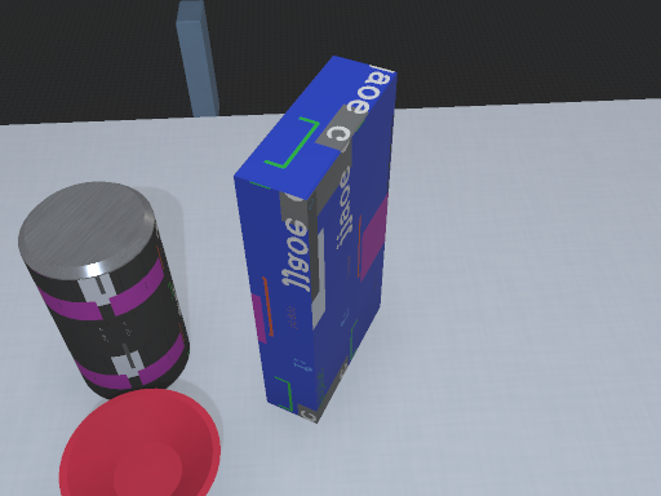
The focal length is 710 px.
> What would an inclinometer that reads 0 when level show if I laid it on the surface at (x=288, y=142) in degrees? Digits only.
0
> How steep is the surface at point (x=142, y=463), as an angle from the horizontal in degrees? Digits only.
0
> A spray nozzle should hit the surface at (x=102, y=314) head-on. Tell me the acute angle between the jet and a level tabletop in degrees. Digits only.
0
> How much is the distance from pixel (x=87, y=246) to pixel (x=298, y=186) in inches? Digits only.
4.8
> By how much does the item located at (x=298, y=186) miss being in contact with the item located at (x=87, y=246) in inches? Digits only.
2.2
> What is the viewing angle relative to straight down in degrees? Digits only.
42
